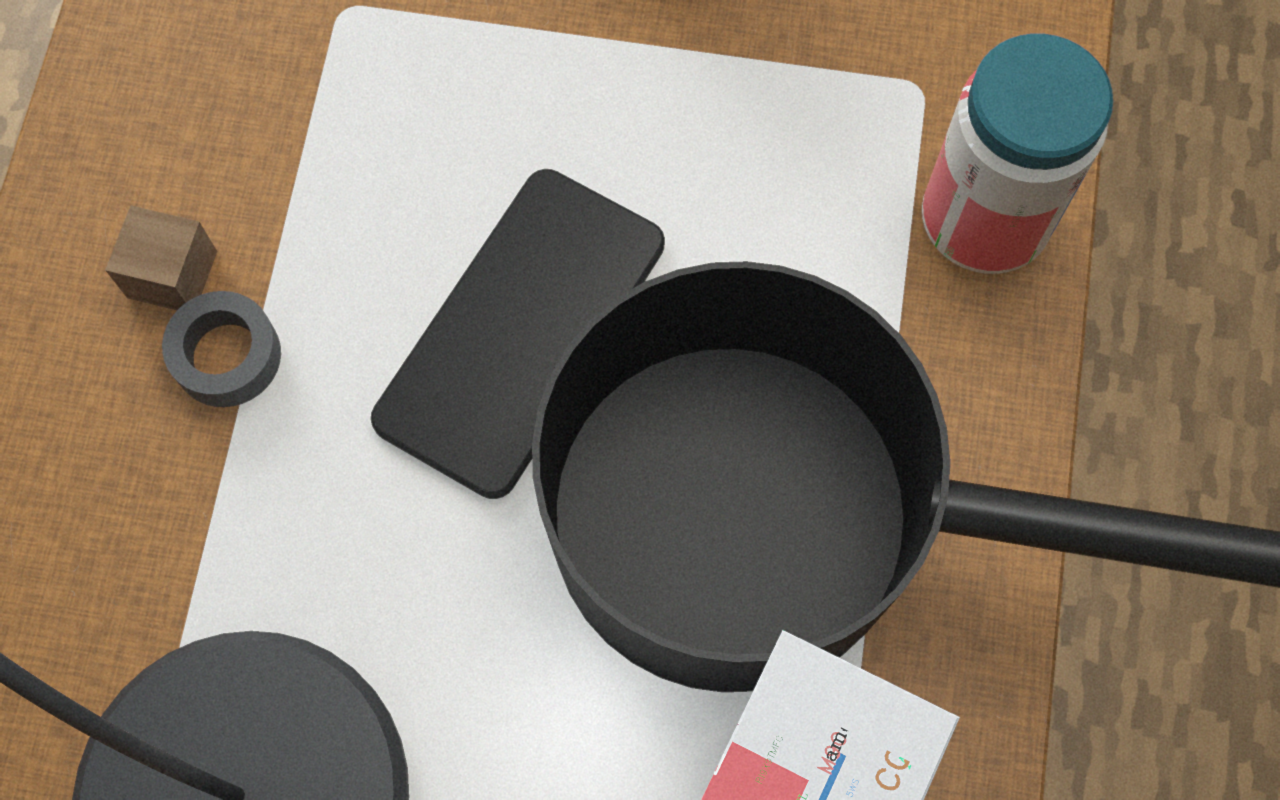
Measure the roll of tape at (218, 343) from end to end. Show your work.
True span ≈ 5.5 cm
Endpoints: (189, 301), (254, 397)
Span in the image = √((254 − 189)² + (397 − 301)²) = 116 px
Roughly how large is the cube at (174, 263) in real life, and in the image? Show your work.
True span ≈ 4.4 cm
Endpoints: (116, 242), (207, 276)
Span in the image = √((207 − 116)² + (276 − 242)²) = 97 px
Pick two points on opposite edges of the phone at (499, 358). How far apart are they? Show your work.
True span ≈ 15.7 cm
Endpoints: (431, 466), (603, 196)
Span in the image = √((603 − 431)² + (466 − 196)²) = 320 px
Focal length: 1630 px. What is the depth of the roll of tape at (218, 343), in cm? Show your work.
Depth = focal length × true span / span in the image = 1630 × 5.5 / 116 = 77.3 cm
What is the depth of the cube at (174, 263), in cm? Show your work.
Depth = focal length × true span / span in the image = 1630 × 4.4 / 97 = 73.9 cm
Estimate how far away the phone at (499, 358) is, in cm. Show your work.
Depth = focal length × true span / span in the image = 1630 × 15.7 / 320 = 80.0 cm
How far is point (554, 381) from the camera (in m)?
0.672
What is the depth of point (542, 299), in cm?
77.8
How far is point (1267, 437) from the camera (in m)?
1.605
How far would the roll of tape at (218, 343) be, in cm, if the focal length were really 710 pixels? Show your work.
Depth = focal length × true span / span in the image = 710 × 5.5 / 116 = 33.7 cm
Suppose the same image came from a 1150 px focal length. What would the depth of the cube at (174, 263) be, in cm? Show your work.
Depth = focal length × true span / span in the image = 1150 × 4.4 / 97 = 52.2 cm
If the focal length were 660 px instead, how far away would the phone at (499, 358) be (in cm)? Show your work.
Depth = focal length × true span / span in the image = 660 × 15.7 / 320 = 32.4 cm
